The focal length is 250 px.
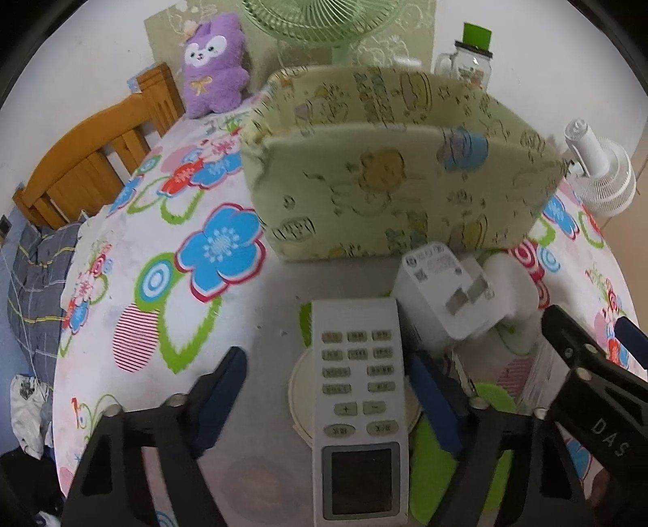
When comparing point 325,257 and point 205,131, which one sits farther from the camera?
point 205,131

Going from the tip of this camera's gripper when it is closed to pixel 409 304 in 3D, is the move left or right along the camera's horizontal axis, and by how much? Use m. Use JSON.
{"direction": "right", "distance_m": 0.040}

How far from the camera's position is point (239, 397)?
13.1 cm

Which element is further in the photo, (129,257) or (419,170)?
(129,257)

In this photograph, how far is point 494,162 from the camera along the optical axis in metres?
0.093

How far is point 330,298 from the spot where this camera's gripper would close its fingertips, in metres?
0.038

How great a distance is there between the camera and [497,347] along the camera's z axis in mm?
135

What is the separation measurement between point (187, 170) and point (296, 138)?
24.8 cm

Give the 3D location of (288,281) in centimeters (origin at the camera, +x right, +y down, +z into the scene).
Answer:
(-2.6, -0.1, 16.7)

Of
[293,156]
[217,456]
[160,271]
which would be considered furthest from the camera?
[160,271]

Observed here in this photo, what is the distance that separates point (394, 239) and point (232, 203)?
151mm

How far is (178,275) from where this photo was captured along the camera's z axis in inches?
6.91

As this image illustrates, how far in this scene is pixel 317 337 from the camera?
4.63 inches

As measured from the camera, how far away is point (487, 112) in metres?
0.145

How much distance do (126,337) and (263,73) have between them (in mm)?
530

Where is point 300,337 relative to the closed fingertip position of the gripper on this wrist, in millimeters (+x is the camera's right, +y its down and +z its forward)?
(-16, -2, 18)

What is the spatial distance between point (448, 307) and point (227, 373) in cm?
9.6

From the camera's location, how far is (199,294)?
16.6 cm

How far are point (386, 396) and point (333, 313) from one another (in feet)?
0.157

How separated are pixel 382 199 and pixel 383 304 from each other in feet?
0.173

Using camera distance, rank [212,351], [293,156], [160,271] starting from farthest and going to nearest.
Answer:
1. [160,271]
2. [212,351]
3. [293,156]

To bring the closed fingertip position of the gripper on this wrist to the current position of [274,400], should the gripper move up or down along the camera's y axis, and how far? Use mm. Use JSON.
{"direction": "down", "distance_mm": 33}

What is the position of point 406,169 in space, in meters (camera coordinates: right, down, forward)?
(0.036, -0.051, 0.099)

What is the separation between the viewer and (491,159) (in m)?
0.091

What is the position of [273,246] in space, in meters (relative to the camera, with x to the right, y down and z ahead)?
(-0.033, -0.023, 0.151)

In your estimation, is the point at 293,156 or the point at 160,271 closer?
the point at 293,156

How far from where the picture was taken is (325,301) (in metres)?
0.126
